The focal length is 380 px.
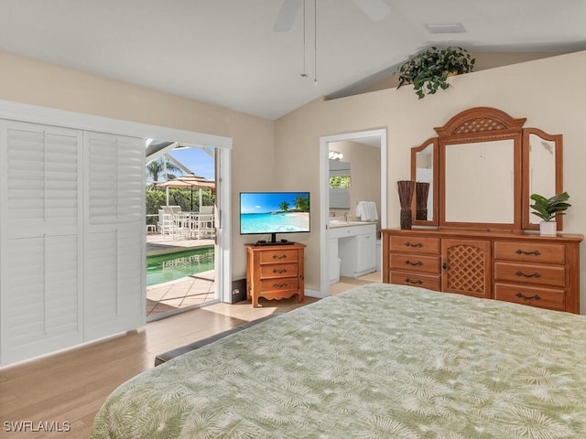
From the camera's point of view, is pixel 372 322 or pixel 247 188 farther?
pixel 247 188

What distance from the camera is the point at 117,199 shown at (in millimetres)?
3629

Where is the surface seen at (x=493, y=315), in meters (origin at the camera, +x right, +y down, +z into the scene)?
(0.96, 0.46, 1.82)

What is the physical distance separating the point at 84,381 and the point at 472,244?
3261mm

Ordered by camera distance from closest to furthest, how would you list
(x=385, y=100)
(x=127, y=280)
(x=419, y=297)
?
(x=419, y=297) → (x=127, y=280) → (x=385, y=100)

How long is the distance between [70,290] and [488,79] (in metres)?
4.34

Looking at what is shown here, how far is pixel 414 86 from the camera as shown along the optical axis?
4047mm

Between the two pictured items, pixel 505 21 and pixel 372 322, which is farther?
pixel 505 21

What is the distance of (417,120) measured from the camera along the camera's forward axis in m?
4.15

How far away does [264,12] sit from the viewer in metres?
2.99

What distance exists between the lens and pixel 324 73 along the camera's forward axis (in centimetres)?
428

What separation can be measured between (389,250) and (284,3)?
8.01ft

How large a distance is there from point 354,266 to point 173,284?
9.53ft

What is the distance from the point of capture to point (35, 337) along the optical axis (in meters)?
3.09

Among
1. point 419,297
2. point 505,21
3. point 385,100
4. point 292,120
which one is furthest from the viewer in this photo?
point 292,120

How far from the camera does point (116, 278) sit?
12.0 ft

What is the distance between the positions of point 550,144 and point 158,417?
12.3 feet

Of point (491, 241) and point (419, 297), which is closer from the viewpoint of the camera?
point (419, 297)

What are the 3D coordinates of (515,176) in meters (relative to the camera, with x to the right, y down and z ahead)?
(2.07, -0.40, 3.52)

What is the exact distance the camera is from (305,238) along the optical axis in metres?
5.19

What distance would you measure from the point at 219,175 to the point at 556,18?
3676 mm

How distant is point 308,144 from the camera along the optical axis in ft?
16.8

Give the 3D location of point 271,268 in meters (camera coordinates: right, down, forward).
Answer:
(-0.26, 0.60, 4.67)
